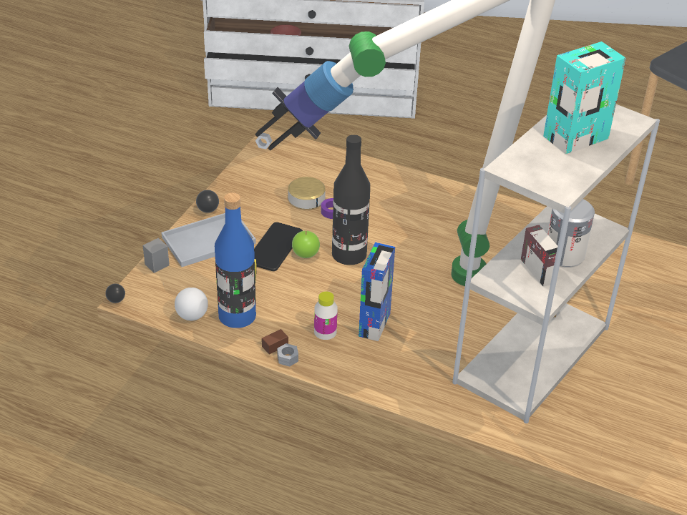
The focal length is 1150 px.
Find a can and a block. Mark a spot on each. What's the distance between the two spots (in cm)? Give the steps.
Can: pixel (306, 192), depth ≈ 259.0 cm
Block: pixel (274, 341), depth ≈ 223.7 cm
Offset in the image plane ≈ 31.5 cm
Depth offset = 259.0 − 223.7 = 35.3 cm
Total distance = √(offset in the image plane² + depth offset²) = √(31.5² + 35.3²) = 47.3 cm
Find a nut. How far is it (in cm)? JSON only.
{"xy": [288, 358], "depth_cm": 221.1}
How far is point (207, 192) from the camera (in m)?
2.55
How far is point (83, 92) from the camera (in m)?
4.18
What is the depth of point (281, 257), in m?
2.46
